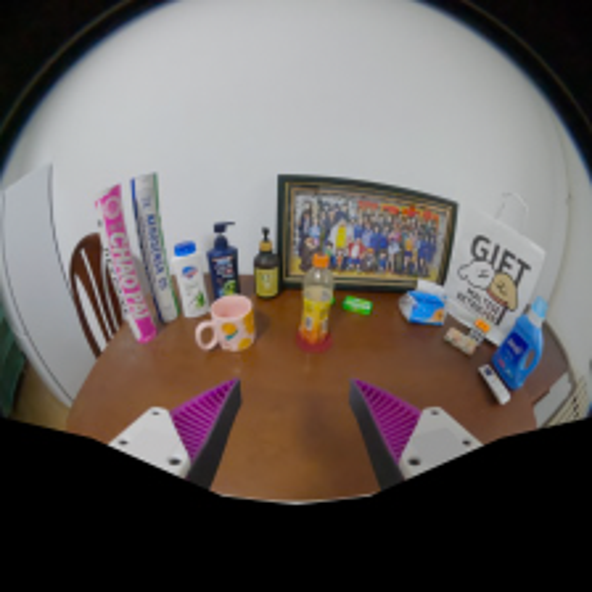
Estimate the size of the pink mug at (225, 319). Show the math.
Real span ≈ 12.1 cm
Edge pixels: (225, 297), (225, 350)
Apparent span = 350 - 297 = 53 px
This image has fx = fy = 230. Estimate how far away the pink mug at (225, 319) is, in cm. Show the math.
Distance = focal length × real span / apparent span = 230 × 12.1 / 53 = 52.5 cm
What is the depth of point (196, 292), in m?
0.566
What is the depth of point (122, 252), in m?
0.372
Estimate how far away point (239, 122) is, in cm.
55.9
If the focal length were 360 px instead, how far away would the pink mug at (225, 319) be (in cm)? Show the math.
Distance = focal length × real span / apparent span = 360 × 12.1 / 53 = 82.2 cm
